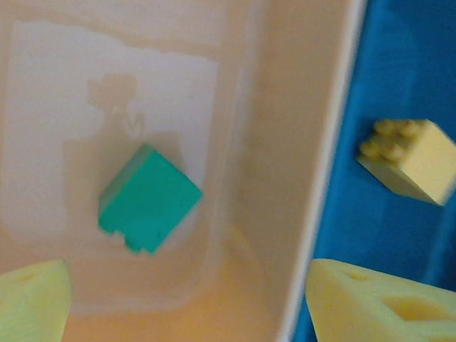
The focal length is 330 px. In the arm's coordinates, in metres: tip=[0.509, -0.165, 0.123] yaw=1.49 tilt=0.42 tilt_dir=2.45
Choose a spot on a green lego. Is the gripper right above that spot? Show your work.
Green lego: pixel (148, 198)
Going straight down, the gripper lands at: (154, 216)
Error right in the picture ~ -0.003 m
Error up in the picture ~ 0.009 m
Picture right, in the arm's axes = (cos(yaw), sin(yaw)) = (cos(1.49), sin(1.49)) = (0.081, 0.997)
Picture up, in the arm's axes = (-sin(yaw), cos(yaw)) = (-0.997, 0.081)
Move = error right * picture right + error up * picture up = -0.003 * (0.081, 0.997) + 0.009 * (-0.997, 0.081) = (-0.009, -0.002) m
New position = tip + move = (0.509, -0.165) + (-0.009, -0.002) = (0.500, -0.167) m
Length of the move = sqrt((-0.009)**2 + (-0.002)**2) = 0.009 m
Lined up (within 0.02 m)? 0.009 < 0.02, so yes
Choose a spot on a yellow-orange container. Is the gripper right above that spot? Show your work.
Yellow-orange container: pixel (274, 202)
Going straight down, the gripper lands at: (154, 216)
Error right in the picture ~ 0.055 m
Error up in the picture ~ 0.004 m
Picture right, in the arm's axes = (cos(yaw), sin(yaw)) = (cos(1.49), sin(1.49)) = (0.081, 0.997)
Picture up, in the arm's axes = (-sin(yaw), cos(yaw)) = (-0.997, 0.081)
Move = error right * picture right + error up * picture up = 0.055 * (0.081, 0.997) + 0.004 * (-0.997, 0.081) = (0.000, 0.055) m
New position = tip + move = (0.509, -0.165) + (0.000, 0.055) = (0.509, -0.110) m
Length of the move = sqrt(0.000**2 + 0.055**2) = 0.055 m
Lined up (within 0.02 m)? 0.055 >= 0.02, so no
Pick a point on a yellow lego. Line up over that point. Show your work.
Yellow lego: pixel (412, 156)
Going straight down, the gripper lands at: (154, 216)
Error right in the picture ~ 0.139 m
Error up in the picture ~ 0.023 m
Picture right, in the arm's axes = (cos(yaw), sin(yaw)) = (cos(1.49), sin(1.49)) = (0.081, 0.997)
Picture up, in the arm's axes = (-sin(yaw), cos(yaw)) = (-0.997, 0.081)
Move = error right * picture right + error up * picture up = 0.139 * (0.081, 0.997) + 0.023 * (-0.997, 0.081) = (-0.012, 0.140) m
New position = tip + move = (0.509, -0.165) + (-0.012, 0.140) = (0.497, -0.025) m
Length of the move = sqrt((-0.012)**2 + 0.140**2) = 0.141 m
Lined up already (within 0.02 m)? 0.141 >= 0.02, so no
